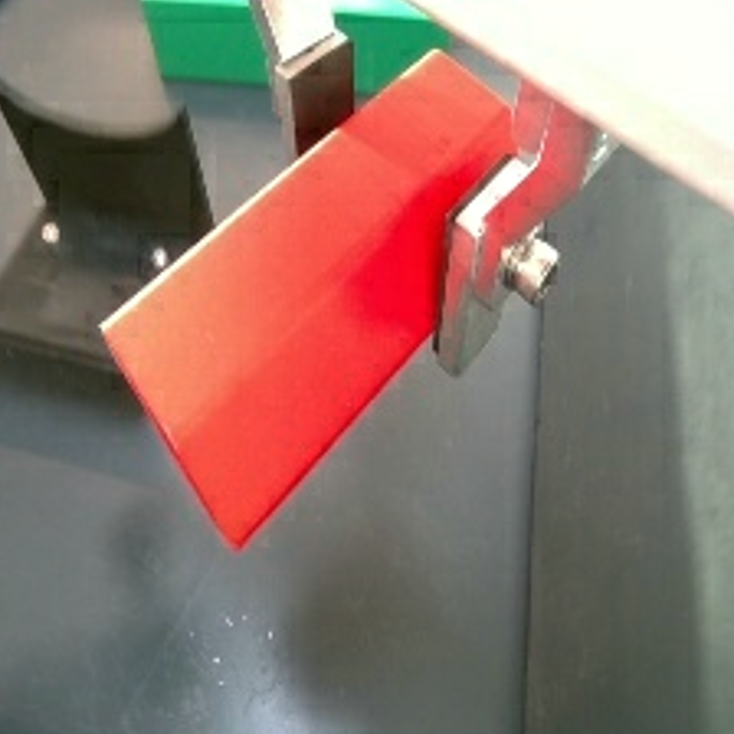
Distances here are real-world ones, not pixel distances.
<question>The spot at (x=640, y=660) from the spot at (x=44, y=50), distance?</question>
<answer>52.7 centimeters.</answer>
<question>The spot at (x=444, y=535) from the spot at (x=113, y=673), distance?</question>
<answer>15.6 centimeters.</answer>
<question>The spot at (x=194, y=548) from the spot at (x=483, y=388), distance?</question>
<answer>16.2 centimeters.</answer>
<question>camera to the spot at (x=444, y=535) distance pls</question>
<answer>24.8 centimeters.</answer>
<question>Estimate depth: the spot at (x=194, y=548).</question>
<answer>24.5 centimeters.</answer>
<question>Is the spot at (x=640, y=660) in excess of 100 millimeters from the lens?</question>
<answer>Yes.</answer>
